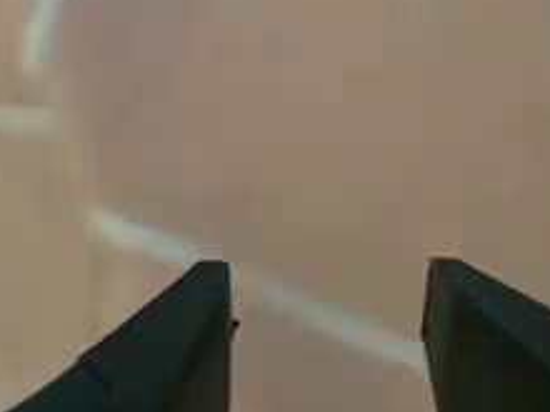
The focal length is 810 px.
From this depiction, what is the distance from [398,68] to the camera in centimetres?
22.0

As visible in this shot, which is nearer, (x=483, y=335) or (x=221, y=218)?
(x=483, y=335)

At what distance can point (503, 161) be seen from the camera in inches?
8.16

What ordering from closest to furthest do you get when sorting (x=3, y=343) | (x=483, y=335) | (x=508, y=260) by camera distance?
1. (x=483, y=335)
2. (x=508, y=260)
3. (x=3, y=343)

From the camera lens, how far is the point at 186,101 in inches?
9.64

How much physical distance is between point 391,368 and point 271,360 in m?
0.033

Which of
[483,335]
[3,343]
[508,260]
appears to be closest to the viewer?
[483,335]

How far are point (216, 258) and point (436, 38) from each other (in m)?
0.087

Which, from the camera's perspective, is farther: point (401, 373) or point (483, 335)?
point (401, 373)

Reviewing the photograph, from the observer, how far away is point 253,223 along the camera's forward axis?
232 mm

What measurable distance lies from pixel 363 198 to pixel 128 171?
7.6 centimetres

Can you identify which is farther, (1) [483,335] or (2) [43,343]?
(2) [43,343]

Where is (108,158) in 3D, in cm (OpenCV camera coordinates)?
(-5.3, -1.5, 25.3)

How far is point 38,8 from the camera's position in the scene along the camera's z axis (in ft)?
0.892

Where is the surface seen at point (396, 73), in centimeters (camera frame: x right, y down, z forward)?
(3.3, -3.6, 22.0)

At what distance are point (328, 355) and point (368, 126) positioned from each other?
0.063 metres

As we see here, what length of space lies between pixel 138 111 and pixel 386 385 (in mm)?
111

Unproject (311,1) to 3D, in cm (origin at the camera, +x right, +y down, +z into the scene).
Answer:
(1.0, -5.9, 23.2)

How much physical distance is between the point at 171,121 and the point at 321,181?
53 mm

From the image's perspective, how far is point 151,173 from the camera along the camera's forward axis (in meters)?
0.247

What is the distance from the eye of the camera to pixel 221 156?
0.781 feet

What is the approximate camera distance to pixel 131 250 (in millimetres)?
246

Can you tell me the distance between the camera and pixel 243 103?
23.8 centimetres
